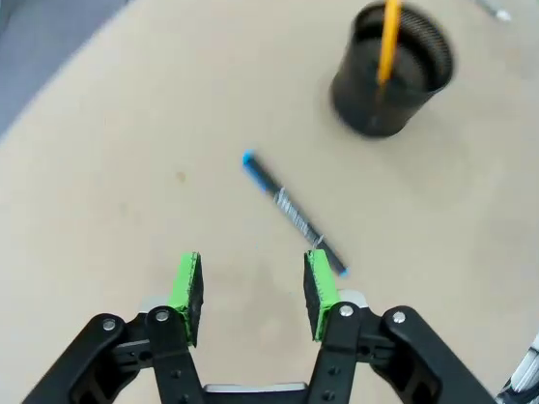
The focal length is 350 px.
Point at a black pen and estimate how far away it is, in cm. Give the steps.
Position in the image: (296, 216)
Edges: (243, 154), (345, 275)
Apparent span = √((345 − 243)² + (275 − 154)²) = 158 px
True span ≈ 13.6 cm
Distance = focal length × true span ÷ apparent span = 350 × 13.6 ÷ 158 = 30.1 cm
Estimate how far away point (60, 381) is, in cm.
7.1
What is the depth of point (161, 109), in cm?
32.2
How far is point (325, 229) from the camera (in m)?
0.289
